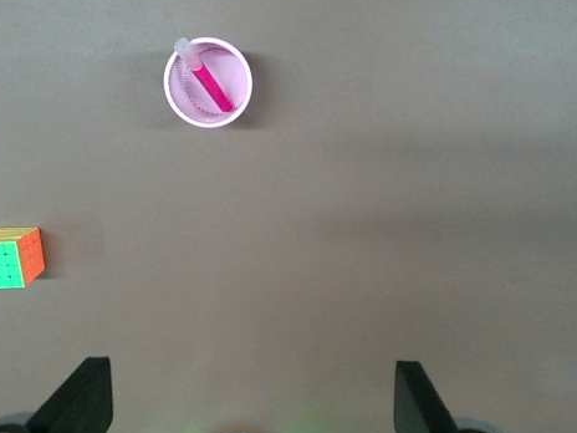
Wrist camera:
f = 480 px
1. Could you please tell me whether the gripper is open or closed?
It is open
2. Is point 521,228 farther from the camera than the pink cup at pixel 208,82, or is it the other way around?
point 521,228
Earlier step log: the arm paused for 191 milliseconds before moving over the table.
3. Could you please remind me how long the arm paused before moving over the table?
191 milliseconds
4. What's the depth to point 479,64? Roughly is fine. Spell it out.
fifty-nine centimetres
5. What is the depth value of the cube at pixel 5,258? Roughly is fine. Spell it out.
fifty-seven centimetres
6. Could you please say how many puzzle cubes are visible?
There is one puzzle cube visible.
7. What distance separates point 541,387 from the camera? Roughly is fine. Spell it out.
seventy-three centimetres
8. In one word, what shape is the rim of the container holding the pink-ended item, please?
Round
